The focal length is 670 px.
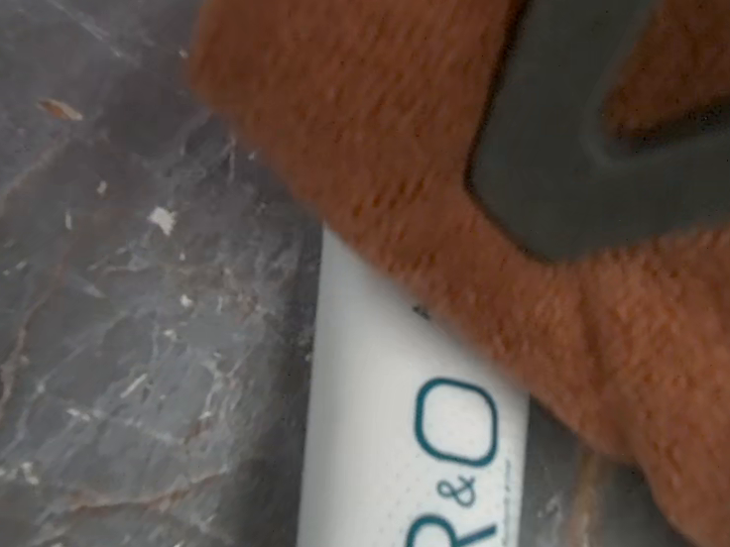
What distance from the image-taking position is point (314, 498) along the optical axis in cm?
8.7

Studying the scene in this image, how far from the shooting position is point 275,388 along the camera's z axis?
11.1cm

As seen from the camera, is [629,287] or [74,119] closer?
[629,287]

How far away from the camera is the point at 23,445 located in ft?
0.325

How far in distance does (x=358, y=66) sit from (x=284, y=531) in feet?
0.218

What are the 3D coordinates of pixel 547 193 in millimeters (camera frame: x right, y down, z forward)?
(20, -8, 74)

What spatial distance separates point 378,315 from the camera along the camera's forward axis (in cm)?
9.3

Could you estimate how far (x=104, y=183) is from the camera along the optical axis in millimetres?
118

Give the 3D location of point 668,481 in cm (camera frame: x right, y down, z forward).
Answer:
(4.1, 2.7, 8.7)

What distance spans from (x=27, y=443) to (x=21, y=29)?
69 millimetres

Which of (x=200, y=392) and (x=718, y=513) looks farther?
(x=200, y=392)

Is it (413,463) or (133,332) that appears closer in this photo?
(413,463)

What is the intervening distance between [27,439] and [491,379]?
70 millimetres

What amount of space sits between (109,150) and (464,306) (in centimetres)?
7.2

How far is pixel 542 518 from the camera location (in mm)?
114

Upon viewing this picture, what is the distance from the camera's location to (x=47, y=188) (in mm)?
115

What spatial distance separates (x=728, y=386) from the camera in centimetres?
8.1
